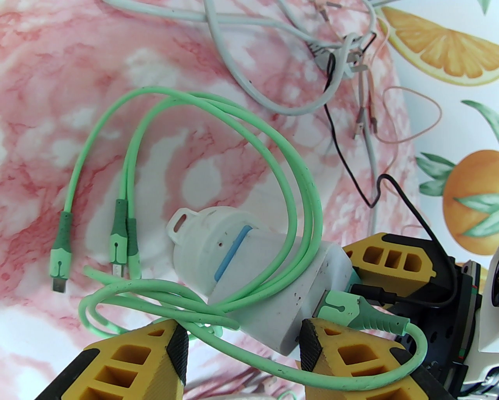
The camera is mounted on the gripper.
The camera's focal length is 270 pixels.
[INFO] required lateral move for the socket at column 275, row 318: right
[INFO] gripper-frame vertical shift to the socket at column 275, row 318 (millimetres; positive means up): 2
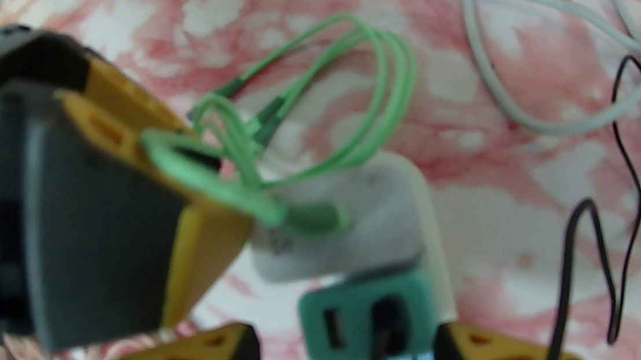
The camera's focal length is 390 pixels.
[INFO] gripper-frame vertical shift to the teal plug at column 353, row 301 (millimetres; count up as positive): 2
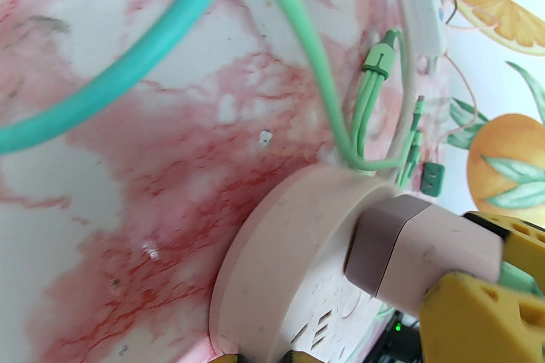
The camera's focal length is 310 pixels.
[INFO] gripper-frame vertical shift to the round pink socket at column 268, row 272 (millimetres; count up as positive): 31
